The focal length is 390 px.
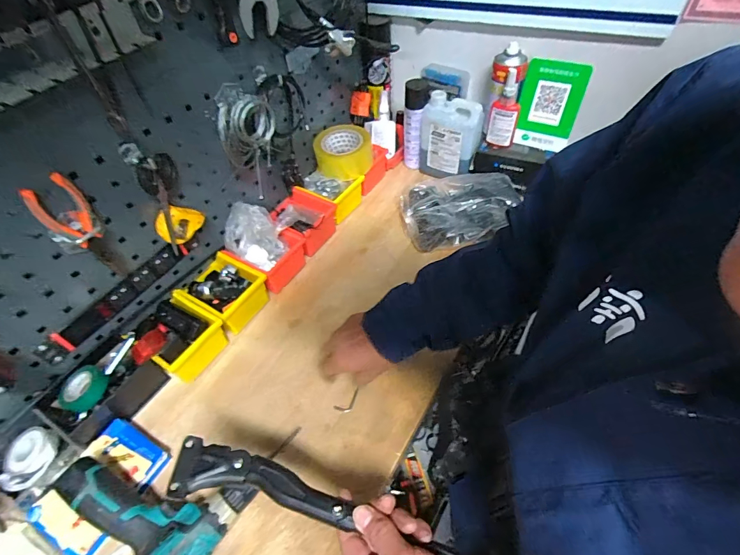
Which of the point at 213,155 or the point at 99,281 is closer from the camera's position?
the point at 99,281

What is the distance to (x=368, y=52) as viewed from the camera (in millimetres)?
842

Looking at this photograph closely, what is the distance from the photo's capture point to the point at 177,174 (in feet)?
2.050

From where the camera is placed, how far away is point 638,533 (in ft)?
0.681

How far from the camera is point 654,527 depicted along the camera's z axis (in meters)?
0.200

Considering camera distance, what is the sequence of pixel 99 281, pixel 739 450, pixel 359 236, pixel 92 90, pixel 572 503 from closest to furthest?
pixel 739 450 → pixel 572 503 → pixel 92 90 → pixel 99 281 → pixel 359 236

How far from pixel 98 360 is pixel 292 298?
1.025 feet

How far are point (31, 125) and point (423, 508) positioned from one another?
0.727 m

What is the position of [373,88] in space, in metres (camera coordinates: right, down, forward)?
(0.008, -0.438, 0.916)

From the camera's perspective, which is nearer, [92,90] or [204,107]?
[92,90]

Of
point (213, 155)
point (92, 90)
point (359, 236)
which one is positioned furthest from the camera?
point (359, 236)

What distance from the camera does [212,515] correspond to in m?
0.475

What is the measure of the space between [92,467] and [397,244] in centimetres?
59.8

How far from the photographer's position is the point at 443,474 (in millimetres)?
665

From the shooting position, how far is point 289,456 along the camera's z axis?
1.791ft

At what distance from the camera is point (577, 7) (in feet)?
2.179

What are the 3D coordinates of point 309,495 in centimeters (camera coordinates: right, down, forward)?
(-6.0, 21.3, 38.6)

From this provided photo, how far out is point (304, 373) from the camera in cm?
63.7

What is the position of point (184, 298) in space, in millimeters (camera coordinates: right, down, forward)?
(-308, 36, 656)

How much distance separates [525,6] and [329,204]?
19.52 inches

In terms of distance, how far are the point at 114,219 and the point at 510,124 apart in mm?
713

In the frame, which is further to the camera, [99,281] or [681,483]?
[99,281]

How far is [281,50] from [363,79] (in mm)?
249
